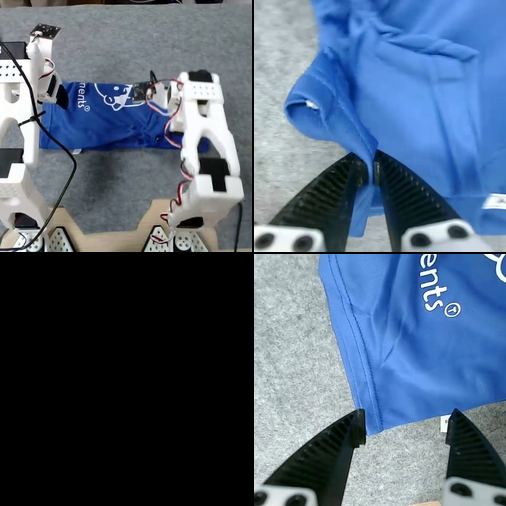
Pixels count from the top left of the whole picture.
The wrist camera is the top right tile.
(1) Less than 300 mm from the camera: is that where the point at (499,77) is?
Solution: Yes.
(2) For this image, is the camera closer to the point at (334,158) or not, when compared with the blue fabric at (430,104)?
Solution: No.
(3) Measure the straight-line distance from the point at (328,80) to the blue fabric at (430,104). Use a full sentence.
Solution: A string stretched from the point at (328,80) to the blue fabric at (430,104) would measure 62 mm.
